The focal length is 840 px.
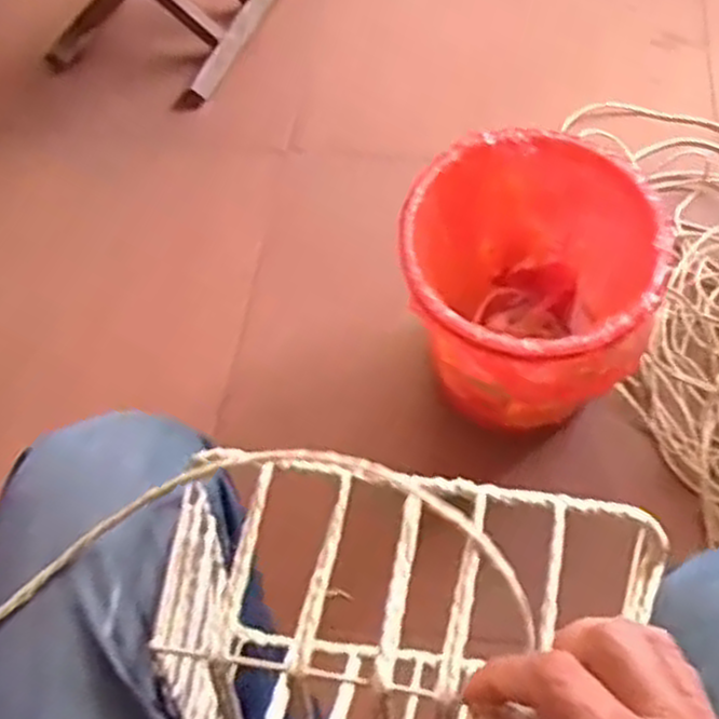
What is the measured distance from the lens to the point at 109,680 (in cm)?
42.4

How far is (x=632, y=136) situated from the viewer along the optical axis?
1109mm

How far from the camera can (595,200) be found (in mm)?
821

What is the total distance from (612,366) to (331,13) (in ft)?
2.574

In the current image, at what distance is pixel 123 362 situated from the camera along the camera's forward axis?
1143mm

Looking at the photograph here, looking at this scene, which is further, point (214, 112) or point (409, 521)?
point (214, 112)

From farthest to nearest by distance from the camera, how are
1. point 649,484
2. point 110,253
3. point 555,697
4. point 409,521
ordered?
point 110,253
point 649,484
point 409,521
point 555,697

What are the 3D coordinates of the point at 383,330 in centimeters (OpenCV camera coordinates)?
(3.5, -4.1, 114.6)

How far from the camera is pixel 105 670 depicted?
425mm

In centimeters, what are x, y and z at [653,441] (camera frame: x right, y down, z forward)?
(32.5, 8.9, 91.8)

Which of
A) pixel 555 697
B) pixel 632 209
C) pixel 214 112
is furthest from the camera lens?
pixel 214 112

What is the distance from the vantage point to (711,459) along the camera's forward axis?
0.877 m

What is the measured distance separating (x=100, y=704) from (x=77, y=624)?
0.037 meters

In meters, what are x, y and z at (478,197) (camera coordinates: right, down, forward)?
(0.121, -0.165, 0.833)

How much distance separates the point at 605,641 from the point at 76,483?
0.278m

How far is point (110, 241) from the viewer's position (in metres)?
1.069

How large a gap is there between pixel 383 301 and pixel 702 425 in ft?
1.498

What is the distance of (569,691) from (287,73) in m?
1.054

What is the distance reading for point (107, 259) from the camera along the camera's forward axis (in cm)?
107.0

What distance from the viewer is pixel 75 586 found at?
0.438 metres

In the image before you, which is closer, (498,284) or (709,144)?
(498,284)

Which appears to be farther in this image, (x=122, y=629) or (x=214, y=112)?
(x=214, y=112)

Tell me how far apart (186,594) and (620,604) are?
0.208m
